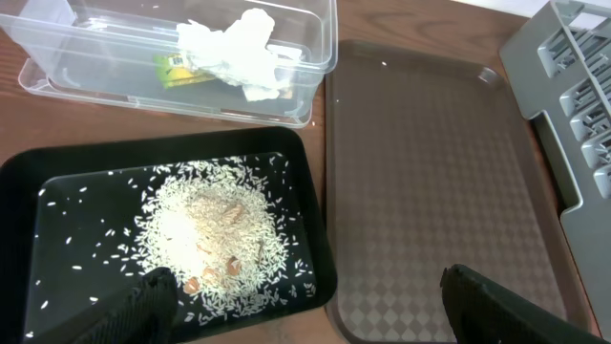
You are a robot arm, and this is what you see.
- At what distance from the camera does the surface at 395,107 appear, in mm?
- Somewhere near 433 mm.
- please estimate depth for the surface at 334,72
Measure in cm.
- 43.8 cm or so.
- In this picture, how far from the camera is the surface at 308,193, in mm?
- Close to 323 mm.
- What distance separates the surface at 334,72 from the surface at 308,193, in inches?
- Looks like 8.0 in.
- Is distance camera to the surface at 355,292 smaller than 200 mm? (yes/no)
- no
